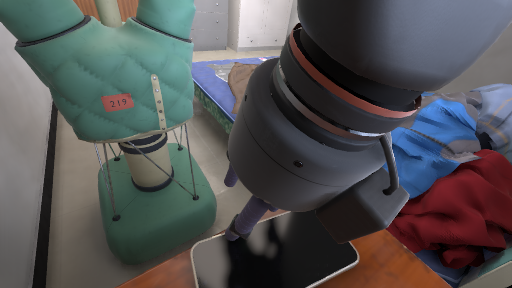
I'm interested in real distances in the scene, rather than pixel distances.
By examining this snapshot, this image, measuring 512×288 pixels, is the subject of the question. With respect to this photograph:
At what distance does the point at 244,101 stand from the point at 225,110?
1.152 metres

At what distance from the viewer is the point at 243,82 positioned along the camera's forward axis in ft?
4.986

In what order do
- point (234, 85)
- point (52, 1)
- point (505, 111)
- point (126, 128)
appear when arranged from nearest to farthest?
point (52, 1), point (126, 128), point (505, 111), point (234, 85)

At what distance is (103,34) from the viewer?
50.6 centimetres

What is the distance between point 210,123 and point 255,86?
1659mm

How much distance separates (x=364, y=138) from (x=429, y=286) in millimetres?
223

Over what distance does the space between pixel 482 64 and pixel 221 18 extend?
309.7 centimetres

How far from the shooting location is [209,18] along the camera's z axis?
302.2cm

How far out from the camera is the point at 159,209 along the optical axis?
2.731 feet

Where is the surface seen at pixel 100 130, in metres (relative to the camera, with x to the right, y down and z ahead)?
(-0.410, -0.036, 0.548)

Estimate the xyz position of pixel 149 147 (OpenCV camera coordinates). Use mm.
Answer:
(-387, 13, 754)

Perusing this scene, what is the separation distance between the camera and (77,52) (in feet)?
1.501

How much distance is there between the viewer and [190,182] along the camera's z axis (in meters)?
0.957

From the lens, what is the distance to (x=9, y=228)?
68.1 cm

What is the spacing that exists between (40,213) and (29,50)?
0.790 metres

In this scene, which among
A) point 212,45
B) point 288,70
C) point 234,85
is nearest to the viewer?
point 288,70

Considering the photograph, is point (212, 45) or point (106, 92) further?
point (212, 45)

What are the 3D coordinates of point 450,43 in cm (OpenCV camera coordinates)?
(6.0, -3.1, 6.4)

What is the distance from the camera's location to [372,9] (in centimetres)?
5.1

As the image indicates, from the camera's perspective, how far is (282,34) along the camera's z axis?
12.168 ft

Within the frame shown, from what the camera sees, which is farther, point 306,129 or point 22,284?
point 22,284

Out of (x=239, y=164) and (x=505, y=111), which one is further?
(x=505, y=111)
